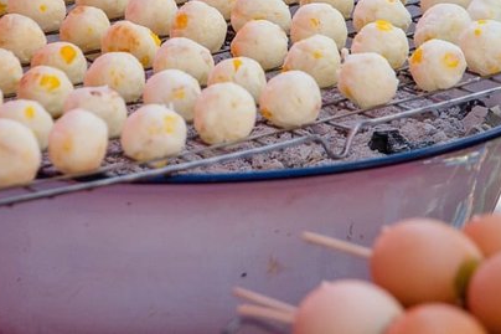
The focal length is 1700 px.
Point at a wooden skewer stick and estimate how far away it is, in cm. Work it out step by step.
Location: (337, 245)
Endpoints: (301, 235), (371, 255)
Apparent size = √((371 - 301)² + (255 - 235)²) = 73 px
Real size ≈ 3.5 cm
Distance from the camera = focal length × real size / apparent size = 1700 × 3.5 / 73 = 81.5 cm
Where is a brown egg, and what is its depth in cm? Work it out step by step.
Location: (423, 261)
Endpoints: (371, 257), (476, 265)
Apparent size = √((476 - 371)² + (265 - 257)²) = 105 px
Real size ≈ 4.9 cm
Distance from the camera = focal length × real size / apparent size = 1700 × 4.9 / 105 = 79.3 cm
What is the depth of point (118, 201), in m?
0.911
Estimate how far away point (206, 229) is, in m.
0.921
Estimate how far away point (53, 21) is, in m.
1.148
